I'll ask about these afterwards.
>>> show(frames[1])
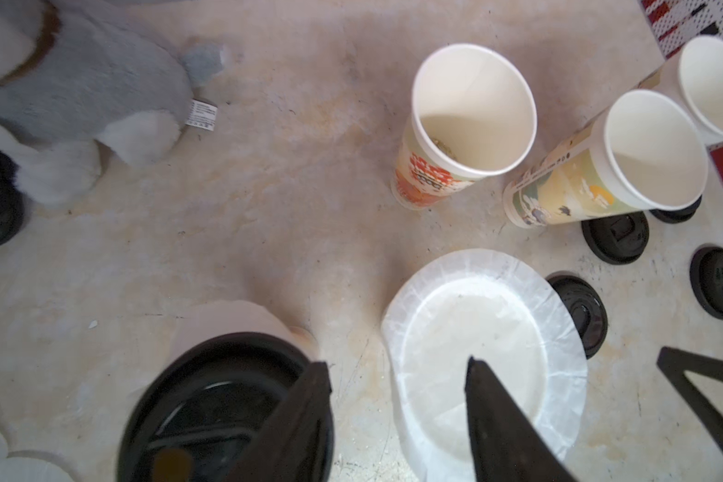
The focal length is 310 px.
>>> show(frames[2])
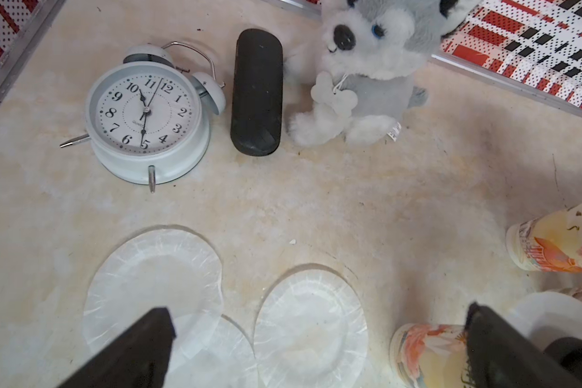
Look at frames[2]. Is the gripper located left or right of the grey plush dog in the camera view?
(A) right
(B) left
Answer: B
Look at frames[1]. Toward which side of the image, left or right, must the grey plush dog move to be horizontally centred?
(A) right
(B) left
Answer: A
